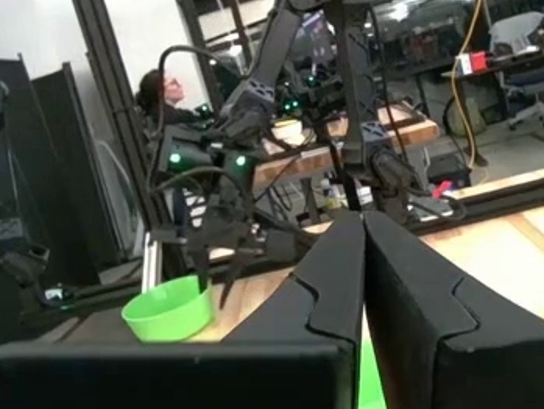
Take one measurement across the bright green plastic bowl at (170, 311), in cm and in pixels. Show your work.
True size ≈ 10.0 cm
Edge pixels: (132, 331), (209, 293)
Apparent size = √((209 − 132)² + (331 − 293)²) = 86 px
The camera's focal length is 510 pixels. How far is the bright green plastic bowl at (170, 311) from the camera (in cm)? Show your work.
Distance = focal length × true size ÷ apparent size = 510 × 10.0 ÷ 86 = 59.3 cm
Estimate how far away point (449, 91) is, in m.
3.721
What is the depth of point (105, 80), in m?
0.738
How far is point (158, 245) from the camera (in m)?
0.766
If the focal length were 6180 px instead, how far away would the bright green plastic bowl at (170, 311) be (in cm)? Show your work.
Distance = focal length × true size ÷ apparent size = 6180 × 10.0 ÷ 86 = 718.6 cm
